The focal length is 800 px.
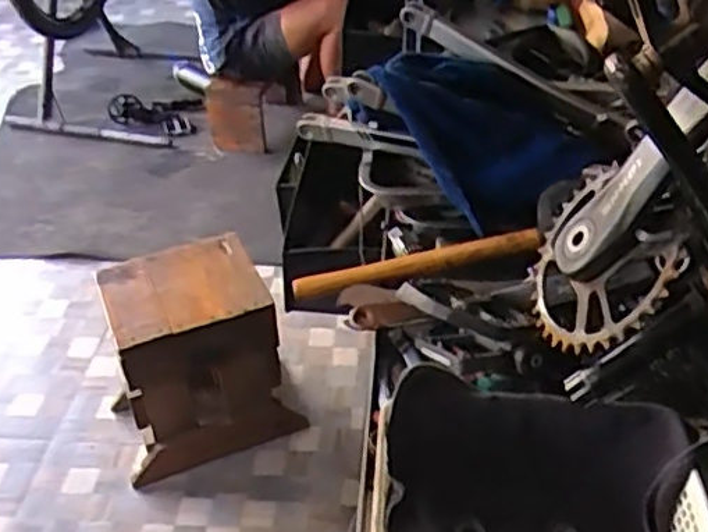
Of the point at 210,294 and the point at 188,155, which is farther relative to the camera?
the point at 188,155

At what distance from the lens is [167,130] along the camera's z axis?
2.70 metres

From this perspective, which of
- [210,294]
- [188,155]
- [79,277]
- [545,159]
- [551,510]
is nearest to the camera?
[551,510]

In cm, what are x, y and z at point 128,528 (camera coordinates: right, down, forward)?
(-45.1, 52.6, 163.1)

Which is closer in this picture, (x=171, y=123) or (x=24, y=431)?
(x=24, y=431)

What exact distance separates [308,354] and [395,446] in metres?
1.34

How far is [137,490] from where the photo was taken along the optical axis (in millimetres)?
1698

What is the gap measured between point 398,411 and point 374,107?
0.38 meters

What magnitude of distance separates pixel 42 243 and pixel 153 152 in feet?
1.66

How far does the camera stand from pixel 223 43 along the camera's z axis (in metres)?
2.47

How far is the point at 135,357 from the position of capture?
4.984 feet

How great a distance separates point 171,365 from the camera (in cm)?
158.7

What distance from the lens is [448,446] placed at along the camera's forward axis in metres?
0.67

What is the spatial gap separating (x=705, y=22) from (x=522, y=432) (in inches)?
15.31

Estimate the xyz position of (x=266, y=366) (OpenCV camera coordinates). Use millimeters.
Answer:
(-181, 209, 1675)

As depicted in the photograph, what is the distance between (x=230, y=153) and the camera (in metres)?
2.67

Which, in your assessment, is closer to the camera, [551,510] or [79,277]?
[551,510]

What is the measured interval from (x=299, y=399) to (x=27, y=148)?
4.949ft

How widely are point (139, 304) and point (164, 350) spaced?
103 millimetres

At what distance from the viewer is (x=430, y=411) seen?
659 mm

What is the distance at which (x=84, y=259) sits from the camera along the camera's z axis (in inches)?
90.98

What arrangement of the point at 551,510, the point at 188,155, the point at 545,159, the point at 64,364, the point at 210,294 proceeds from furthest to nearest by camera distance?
the point at 188,155
the point at 64,364
the point at 210,294
the point at 545,159
the point at 551,510

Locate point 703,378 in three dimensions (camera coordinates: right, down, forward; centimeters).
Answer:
(32.2, 10.3, 73.1)
